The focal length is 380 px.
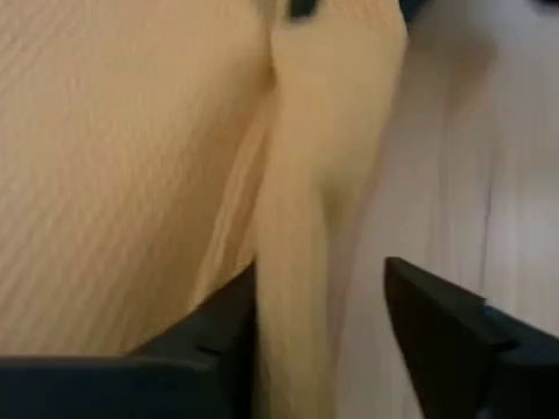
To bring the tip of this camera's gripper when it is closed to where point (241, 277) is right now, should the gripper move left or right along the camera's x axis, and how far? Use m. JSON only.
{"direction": "left", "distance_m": 0.022}

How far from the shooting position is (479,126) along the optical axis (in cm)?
16.5

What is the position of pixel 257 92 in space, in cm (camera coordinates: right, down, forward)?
(-0.7, -3.9, 12.5)

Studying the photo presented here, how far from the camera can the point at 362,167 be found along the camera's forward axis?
0.114 m

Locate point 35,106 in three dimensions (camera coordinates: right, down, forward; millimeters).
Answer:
(-67, -28, 106)

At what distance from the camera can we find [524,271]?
0.152m

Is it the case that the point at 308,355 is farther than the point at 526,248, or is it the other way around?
the point at 526,248

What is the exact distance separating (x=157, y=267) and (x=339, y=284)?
0.058 metres

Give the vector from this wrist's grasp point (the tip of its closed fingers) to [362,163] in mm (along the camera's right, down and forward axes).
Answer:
(12, -34, 4)

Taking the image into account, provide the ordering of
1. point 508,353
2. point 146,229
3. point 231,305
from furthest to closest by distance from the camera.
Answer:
1. point 146,229
2. point 231,305
3. point 508,353

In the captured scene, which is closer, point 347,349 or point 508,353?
point 508,353

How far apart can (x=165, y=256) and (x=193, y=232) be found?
10 mm

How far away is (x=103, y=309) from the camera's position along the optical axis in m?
0.097

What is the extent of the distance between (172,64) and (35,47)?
0.038 meters

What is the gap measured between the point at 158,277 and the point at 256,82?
0.069m

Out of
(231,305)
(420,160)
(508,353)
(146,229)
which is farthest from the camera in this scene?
(420,160)

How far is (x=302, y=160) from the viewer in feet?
0.327

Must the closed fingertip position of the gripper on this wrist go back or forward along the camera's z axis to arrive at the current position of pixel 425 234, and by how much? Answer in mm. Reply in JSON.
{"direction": "forward", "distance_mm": 32}

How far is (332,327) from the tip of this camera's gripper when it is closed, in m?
0.021

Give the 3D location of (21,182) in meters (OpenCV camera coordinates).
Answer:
(-0.067, -0.007, 0.099)

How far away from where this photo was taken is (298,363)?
0.079 meters

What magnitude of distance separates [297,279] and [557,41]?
221mm

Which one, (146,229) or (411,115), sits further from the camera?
(411,115)

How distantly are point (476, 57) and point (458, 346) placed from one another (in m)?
0.161

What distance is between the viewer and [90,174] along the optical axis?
10.5 cm

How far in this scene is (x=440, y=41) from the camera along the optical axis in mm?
172

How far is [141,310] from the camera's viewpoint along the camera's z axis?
10.0cm
